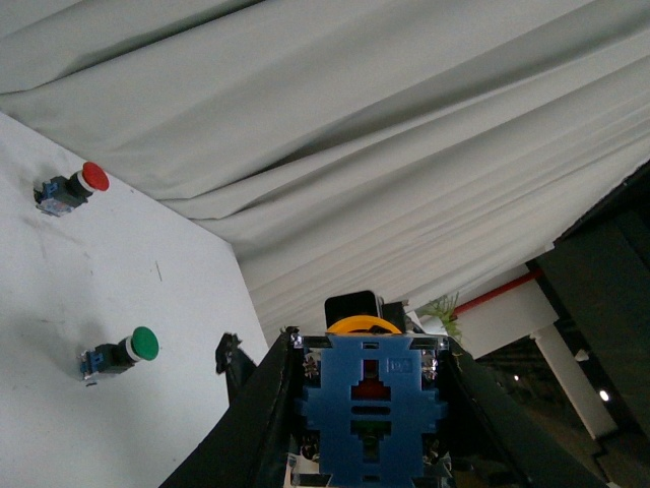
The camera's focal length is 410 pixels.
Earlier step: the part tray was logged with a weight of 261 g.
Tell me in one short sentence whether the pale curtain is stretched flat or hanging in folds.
The pale curtain is hanging in folds.
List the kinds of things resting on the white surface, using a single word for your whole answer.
Buttons
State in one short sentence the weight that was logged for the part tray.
The part tray was logged at 261 g.
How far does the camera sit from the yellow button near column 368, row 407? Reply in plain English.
The camera is separated from the yellow button near column 368, row 407 by 8.4 cm.
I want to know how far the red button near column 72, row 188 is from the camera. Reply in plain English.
In this image, the depth of the red button near column 72, row 188 is roughly 47.3 cm.
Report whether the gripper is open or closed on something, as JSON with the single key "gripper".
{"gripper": "closed"}
